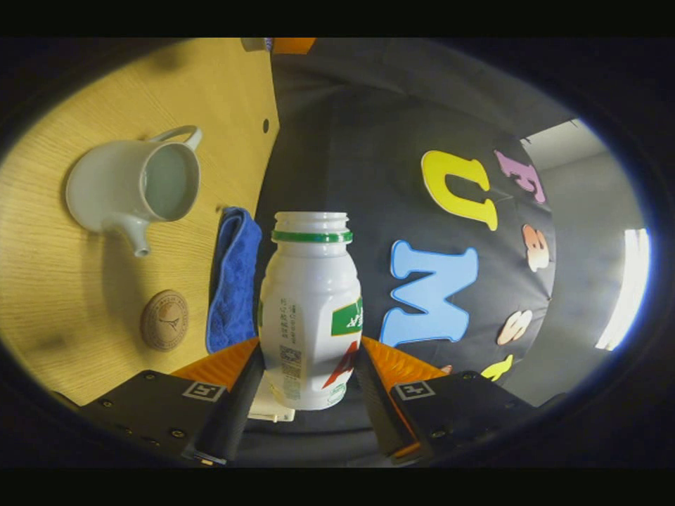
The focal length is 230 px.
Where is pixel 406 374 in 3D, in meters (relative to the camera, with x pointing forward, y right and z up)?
(0.091, 0.035, -0.063)

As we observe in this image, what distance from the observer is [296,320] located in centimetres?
9.9

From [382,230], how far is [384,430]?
0.524 metres

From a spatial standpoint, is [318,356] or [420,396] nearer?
[420,396]

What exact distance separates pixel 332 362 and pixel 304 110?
0.756 metres

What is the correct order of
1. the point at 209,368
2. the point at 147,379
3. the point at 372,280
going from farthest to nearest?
the point at 372,280
the point at 209,368
the point at 147,379

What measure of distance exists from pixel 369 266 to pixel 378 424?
477 millimetres

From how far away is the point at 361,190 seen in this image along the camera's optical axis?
58.1 cm

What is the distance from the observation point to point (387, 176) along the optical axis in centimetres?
59.4

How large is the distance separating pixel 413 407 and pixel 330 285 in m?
0.068

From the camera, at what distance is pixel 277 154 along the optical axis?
559 mm

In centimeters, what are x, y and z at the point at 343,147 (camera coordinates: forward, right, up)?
(59.0, 2.7, 33.6)

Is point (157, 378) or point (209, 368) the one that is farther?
point (209, 368)

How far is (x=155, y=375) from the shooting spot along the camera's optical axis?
0.193 ft

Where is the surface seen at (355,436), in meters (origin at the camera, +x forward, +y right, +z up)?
(0.427, 0.077, -0.552)

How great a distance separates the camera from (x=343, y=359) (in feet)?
0.373

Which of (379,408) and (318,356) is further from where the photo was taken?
(318,356)

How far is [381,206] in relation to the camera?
1.884 feet

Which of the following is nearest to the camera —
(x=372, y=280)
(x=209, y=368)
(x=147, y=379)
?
(x=147, y=379)

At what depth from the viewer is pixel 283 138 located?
1.857 feet

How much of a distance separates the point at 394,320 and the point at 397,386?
19.07 inches

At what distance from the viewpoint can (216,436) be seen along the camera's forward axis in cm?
4.2

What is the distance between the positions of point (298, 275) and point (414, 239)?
0.509 m
